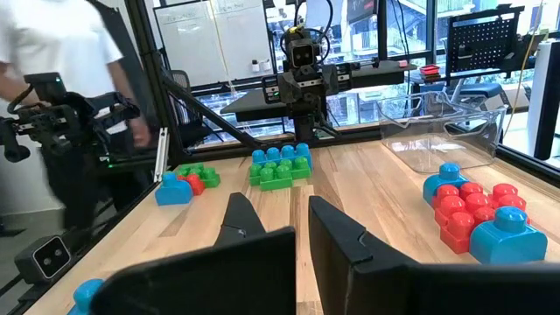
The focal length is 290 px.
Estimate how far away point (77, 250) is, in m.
0.43
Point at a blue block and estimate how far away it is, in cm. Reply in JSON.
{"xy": [173, 193], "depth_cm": 54.8}
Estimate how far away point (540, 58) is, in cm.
200.7
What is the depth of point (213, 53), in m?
3.18
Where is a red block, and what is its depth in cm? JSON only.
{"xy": [456, 232], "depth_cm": 32.6}
